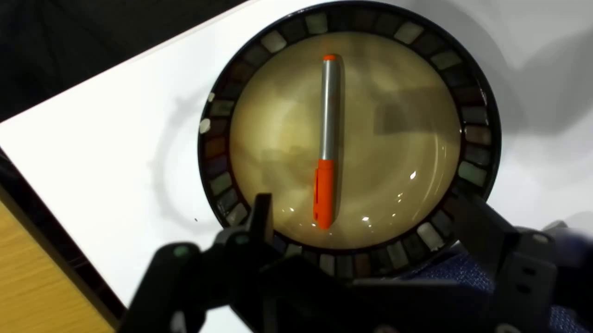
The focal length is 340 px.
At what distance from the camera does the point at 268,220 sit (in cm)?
13.0

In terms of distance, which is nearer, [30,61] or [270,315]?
[270,315]

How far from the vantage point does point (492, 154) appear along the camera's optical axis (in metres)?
0.223

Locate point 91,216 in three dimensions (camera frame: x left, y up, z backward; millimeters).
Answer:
(199, -47, -325)

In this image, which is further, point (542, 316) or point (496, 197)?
point (496, 197)

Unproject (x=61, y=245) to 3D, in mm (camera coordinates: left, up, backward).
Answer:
(238, -78, -341)

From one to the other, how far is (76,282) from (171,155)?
7.05 inches

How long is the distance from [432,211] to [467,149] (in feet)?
0.181

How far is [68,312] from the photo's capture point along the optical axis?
356 mm

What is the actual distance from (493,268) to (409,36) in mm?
145

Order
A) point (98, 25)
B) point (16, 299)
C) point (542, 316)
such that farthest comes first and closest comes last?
point (98, 25) → point (16, 299) → point (542, 316)

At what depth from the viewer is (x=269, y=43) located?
8.34 inches

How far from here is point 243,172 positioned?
26.6 centimetres

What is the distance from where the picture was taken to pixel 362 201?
29.1cm

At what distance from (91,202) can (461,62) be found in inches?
12.96

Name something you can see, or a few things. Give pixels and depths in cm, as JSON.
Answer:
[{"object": "pen", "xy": [326, 133], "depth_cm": 26.6}]

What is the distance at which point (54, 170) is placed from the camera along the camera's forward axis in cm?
30.7

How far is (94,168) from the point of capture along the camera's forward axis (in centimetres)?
30.5
